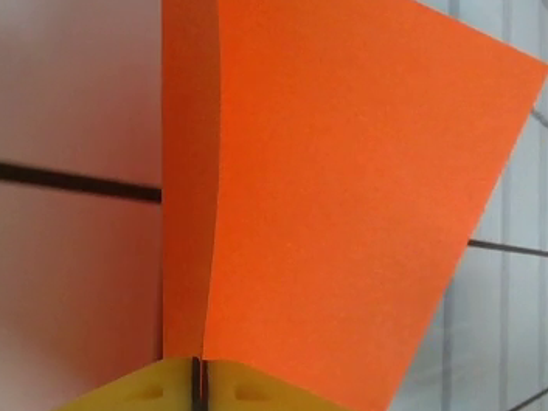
### depth of the spot at pixel 117,284
13.6 centimetres

### Camera-to-spot at pixel 241,256 range?
11.8 centimetres

### Please tell me the depth of the spot at pixel 441,124 as seen from the camera.
12.1 centimetres

### Looking at this photo, what's the depth of the spot at pixel 385,61?
11.6 centimetres

### How far off is the spot at pixel 317,365 from whoever took this picture?
12.9 centimetres

